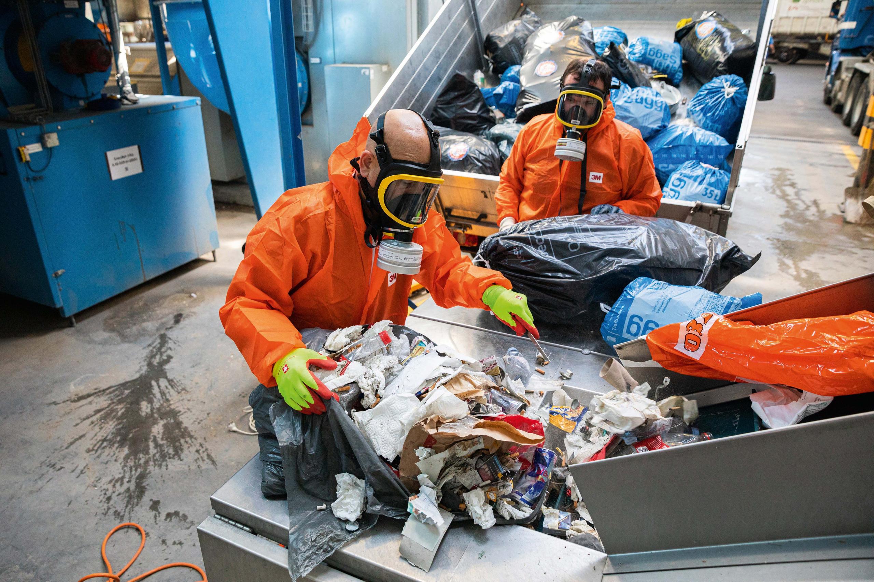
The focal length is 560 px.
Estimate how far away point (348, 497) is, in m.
1.308
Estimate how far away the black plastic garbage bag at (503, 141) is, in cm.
393.0
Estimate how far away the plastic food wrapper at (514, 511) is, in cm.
130.2
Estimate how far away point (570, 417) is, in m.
1.650
